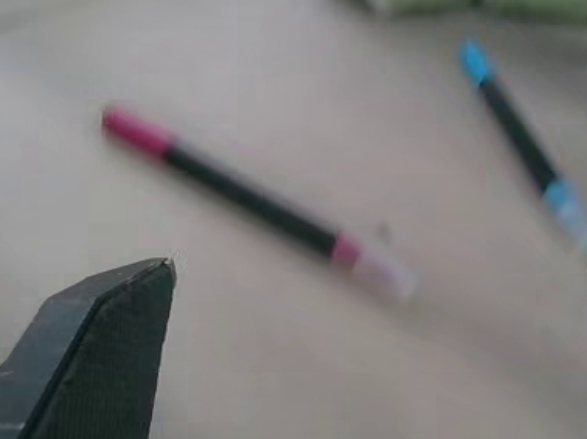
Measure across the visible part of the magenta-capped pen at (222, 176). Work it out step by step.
Physical size ~ 13.7 cm
Endpoints: (108, 109), (415, 289)
Size in pixels = sqrt((415 - 108)**2 + (289 - 109)**2) = 356 px
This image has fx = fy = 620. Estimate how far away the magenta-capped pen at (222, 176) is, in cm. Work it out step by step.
Depth = focal length * physical size / size in pixels = 620 * 13.7 / 356 = 23.9 cm
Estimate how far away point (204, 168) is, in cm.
23.3
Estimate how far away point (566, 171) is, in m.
0.278
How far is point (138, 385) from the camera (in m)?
0.083
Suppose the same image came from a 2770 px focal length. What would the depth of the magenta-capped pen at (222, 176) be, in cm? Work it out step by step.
Depth = focal length * physical size / size in pixels = 2770 * 13.7 / 356 = 106.6 cm
